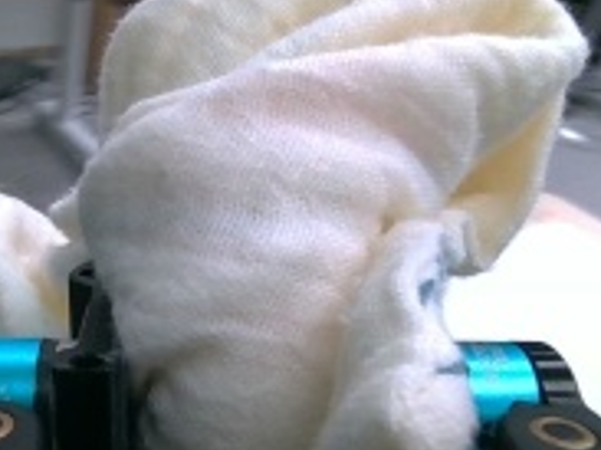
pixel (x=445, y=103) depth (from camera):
95 mm
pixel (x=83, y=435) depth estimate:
77 mm
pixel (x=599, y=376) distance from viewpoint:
568 mm
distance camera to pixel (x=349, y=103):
93 mm
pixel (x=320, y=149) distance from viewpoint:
91 mm
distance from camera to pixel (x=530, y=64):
100 mm
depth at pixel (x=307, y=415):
82 mm
